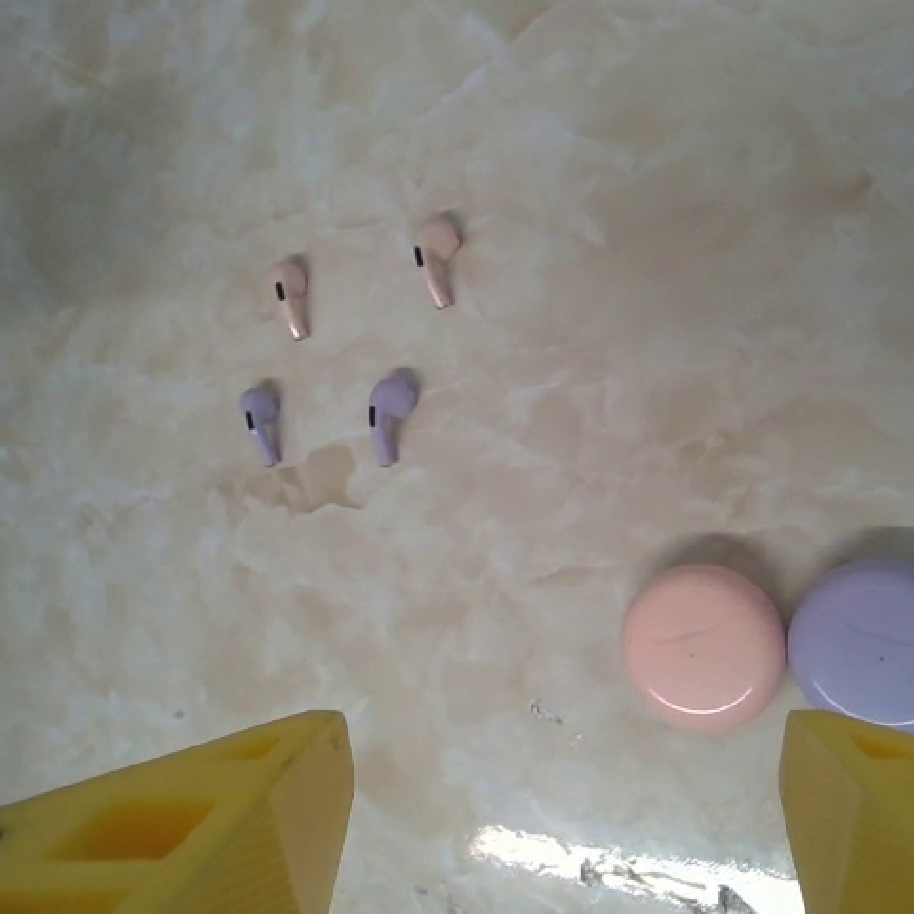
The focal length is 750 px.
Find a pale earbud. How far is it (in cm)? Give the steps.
Pixel: (437, 248)
Endpoints: (432, 298), (441, 215)
Size in pixels = √((441 − 432)² + (298 − 215)²) = 83 px
True size ≈ 3.2 cm
Distance = focal length × true size / size in pixels = 750 × 3.2 / 83 = 28.9 cm
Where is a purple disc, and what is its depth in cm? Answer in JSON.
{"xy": [886, 638], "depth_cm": 19.3}
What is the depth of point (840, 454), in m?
0.220
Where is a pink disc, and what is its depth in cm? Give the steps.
Pixel: (703, 642)
Endpoints: (646, 589), (764, 707)
Size in pixels = √((764 − 646)² + (707 − 589)²) = 167 px
True size ≈ 4.7 cm
Distance = focal length × true size / size in pixels = 750 × 4.7 / 167 = 21.1 cm
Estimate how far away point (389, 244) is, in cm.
29.5
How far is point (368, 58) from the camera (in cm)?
30.5
